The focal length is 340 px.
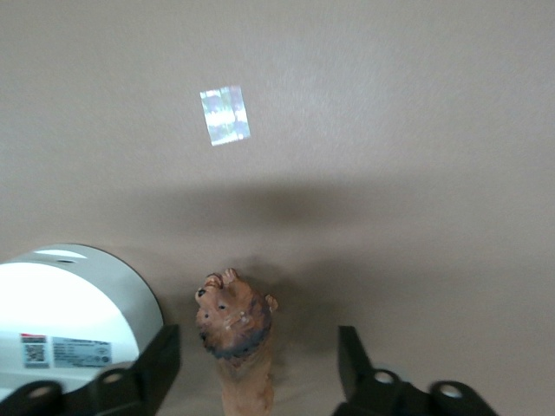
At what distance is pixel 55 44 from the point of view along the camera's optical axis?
0.189m

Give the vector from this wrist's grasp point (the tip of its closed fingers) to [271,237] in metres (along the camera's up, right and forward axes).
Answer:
(0.047, 0.005, 0.043)

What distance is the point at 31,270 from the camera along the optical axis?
175mm

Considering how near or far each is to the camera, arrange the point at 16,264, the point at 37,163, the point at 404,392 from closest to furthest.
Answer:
the point at 404,392
the point at 16,264
the point at 37,163

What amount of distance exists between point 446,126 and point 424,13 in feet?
0.207

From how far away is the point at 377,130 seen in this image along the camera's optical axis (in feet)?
0.642

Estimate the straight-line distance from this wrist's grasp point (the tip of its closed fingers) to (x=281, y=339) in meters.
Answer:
0.059

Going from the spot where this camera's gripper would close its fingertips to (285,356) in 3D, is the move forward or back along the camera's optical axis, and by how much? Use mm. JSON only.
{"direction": "forward", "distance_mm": 56}

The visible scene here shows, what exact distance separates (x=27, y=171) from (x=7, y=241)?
47 mm

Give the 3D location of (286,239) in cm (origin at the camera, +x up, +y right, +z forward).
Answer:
(-1.7, 0.4, 20.7)

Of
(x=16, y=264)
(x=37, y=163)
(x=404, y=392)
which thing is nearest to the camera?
(x=404, y=392)

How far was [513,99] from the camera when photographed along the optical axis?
192 millimetres

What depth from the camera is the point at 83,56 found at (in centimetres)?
19.0

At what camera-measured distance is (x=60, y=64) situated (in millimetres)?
191

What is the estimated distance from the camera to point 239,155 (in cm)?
19.9

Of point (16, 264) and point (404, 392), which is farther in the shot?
point (16, 264)

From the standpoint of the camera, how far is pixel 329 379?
0.732 ft

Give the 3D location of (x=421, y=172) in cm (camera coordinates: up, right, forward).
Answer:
(2.3, 8.4, 20.0)

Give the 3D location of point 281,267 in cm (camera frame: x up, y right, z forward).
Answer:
(-3.5, 0.1, 21.0)

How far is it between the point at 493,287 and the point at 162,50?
9.70 inches

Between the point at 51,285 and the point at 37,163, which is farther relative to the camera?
the point at 37,163

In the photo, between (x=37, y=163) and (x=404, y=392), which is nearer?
(x=404, y=392)

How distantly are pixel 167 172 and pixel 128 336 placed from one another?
0.095 metres

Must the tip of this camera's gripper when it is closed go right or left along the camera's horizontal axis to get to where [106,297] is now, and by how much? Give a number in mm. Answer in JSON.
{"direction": "left", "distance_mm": 82}

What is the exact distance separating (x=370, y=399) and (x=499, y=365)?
6.97 inches

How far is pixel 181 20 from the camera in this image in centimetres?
18.7

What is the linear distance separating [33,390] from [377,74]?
0.205 m
